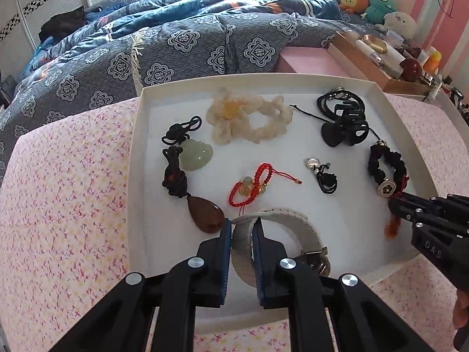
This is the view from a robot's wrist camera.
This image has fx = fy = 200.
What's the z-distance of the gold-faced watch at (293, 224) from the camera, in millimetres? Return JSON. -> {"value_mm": 139}
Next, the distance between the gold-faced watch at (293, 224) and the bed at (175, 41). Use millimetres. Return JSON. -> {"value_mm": 488}
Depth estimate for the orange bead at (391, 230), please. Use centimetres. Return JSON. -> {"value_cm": 17.0}
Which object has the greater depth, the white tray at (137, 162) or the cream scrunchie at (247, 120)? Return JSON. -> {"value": "cream scrunchie"}
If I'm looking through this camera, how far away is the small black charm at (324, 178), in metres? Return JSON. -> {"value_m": 0.184}
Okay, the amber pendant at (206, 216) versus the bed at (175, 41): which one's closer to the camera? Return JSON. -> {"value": "amber pendant"}
